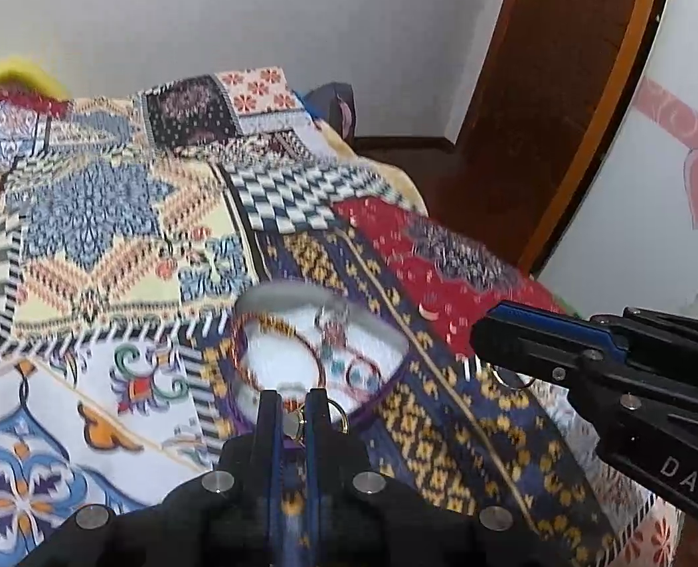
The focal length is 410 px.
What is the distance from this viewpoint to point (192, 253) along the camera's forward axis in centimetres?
26.6

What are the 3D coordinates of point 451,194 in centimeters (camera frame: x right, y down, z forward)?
(49.4, -42.2, 186.9)

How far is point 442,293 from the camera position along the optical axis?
11.72 inches

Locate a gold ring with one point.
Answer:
(295, 421)

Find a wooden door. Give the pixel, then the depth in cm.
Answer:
[573, 38], 135.9 cm

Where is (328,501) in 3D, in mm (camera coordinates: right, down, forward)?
(-3, 44, 74)

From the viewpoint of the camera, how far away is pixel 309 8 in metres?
1.25

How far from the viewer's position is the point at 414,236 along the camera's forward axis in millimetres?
346

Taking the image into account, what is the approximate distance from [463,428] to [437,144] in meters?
2.17

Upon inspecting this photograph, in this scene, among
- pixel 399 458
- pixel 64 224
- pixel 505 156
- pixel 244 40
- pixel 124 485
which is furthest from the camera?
pixel 505 156

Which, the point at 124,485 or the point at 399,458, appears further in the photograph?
the point at 399,458

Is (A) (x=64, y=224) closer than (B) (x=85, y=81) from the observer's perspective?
Yes

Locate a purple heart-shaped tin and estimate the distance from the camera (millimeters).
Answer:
(377, 396), 191 millimeters

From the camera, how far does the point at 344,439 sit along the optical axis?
96 mm

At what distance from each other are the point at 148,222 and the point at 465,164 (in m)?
2.08

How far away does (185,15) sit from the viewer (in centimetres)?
104.1

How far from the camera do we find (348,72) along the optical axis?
5.100ft

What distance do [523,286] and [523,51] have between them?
181.7 centimetres

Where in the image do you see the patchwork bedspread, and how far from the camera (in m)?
(82, 243), 0.240 m

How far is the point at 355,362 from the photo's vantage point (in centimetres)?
21.3

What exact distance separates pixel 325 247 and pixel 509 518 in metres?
0.26
